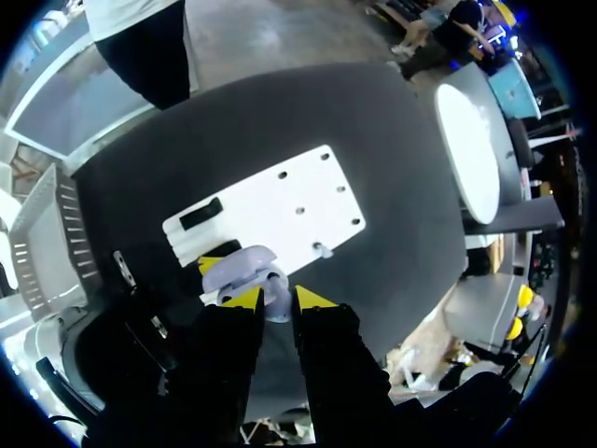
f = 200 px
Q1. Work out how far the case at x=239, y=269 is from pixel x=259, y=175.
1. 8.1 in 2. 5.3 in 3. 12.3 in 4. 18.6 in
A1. 1

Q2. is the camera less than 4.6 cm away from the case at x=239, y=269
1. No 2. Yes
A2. 1

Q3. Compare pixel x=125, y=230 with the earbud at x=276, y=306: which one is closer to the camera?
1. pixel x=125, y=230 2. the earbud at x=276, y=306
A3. 2

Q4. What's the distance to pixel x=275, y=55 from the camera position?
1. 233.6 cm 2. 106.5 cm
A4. 2

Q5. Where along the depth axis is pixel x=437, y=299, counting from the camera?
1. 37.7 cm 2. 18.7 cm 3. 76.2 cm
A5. 1

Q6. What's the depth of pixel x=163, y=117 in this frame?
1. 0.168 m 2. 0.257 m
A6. 2

